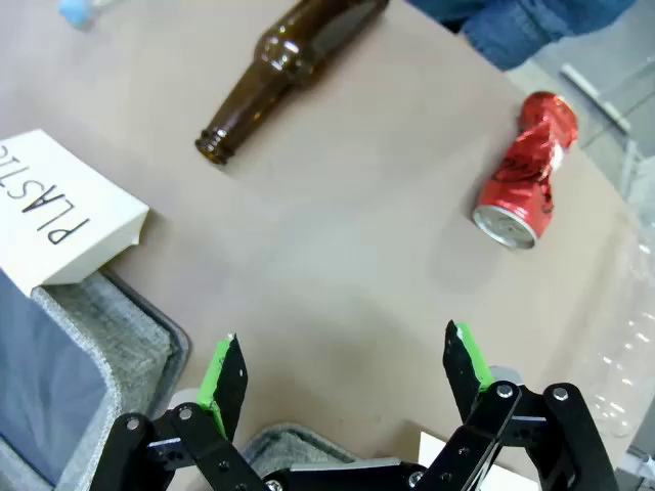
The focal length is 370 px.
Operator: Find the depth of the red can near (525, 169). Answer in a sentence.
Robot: The red can near (525, 169) sits about 23.8 cm away.
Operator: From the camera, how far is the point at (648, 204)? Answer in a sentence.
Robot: The depth is 126.4 cm.
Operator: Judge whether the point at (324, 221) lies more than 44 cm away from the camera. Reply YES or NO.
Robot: NO
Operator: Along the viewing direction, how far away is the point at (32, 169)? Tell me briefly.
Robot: Roughly 18.0 cm from the viewpoint.
